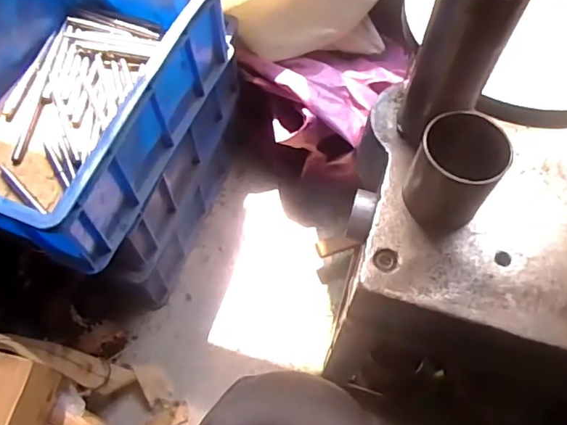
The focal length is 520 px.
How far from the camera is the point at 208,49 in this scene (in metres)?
0.695

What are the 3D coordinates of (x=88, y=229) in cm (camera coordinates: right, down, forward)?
(-21.1, 1.7, 56.0)

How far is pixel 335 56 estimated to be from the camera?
0.914 meters

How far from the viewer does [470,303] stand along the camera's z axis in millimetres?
440

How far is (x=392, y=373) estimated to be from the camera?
81.3cm

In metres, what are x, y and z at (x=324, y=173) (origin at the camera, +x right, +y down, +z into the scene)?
(0.076, -0.073, 0.953)

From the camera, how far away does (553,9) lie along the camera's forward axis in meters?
0.579

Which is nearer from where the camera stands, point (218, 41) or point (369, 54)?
point (218, 41)

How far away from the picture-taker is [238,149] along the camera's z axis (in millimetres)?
1004

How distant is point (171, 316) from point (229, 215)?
20.7 centimetres

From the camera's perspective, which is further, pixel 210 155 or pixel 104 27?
pixel 210 155

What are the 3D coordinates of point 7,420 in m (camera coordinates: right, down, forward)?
(-0.311, 0.232, 0.595)

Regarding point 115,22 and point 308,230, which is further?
point 308,230

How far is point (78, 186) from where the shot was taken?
0.508m

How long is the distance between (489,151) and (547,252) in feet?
0.392

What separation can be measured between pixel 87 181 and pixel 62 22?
39.3 centimetres

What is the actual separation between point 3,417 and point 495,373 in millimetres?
647

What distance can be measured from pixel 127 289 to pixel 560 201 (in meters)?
0.619

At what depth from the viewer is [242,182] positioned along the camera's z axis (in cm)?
101.9

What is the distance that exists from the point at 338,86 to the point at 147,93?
0.352 m

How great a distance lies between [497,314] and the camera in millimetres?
436

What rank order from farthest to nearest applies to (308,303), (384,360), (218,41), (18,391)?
1. (308,303)
2. (384,360)
3. (218,41)
4. (18,391)

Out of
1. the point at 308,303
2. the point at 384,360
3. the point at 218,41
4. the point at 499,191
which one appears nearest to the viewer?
the point at 499,191
